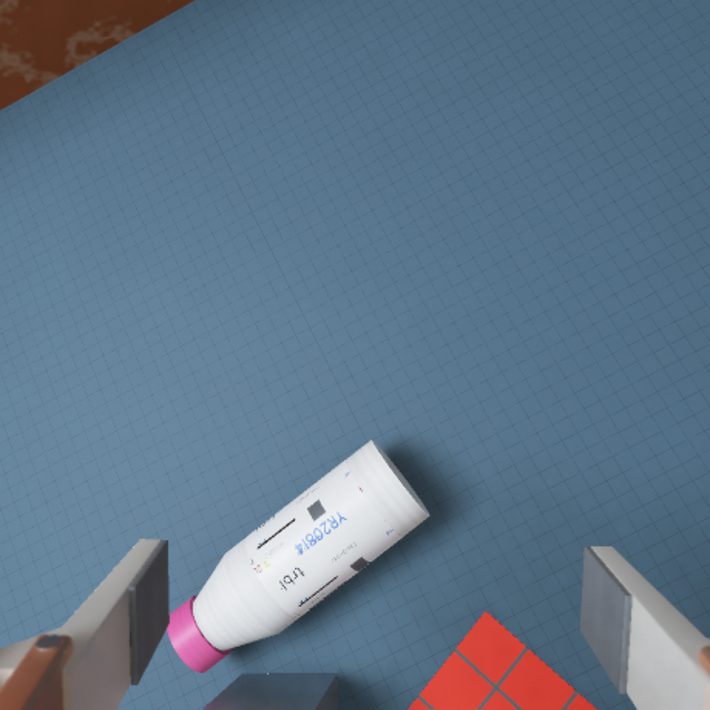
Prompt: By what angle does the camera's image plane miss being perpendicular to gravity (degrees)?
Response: Roughly 14°

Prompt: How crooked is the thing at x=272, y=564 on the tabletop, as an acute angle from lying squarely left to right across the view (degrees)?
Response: Roughly 37°

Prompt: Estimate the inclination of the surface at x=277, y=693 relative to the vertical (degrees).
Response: Roughly 0°

